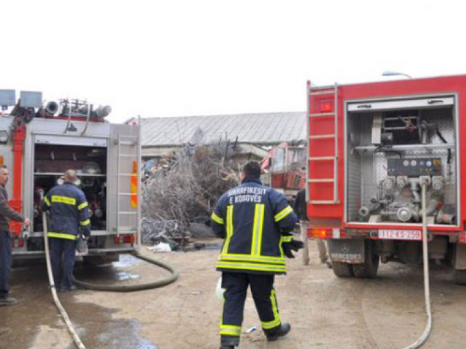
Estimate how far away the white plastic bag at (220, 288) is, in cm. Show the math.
Edge pixels: (220, 276), (220, 300)
Physical span ~ 21.6 cm
Span in pixels = 300 - 276 = 24 px
Focal length ~ 510 px
Depth = focal length * physical span / span in pixels = 510 * 21.6 / 24 = 459.0 cm
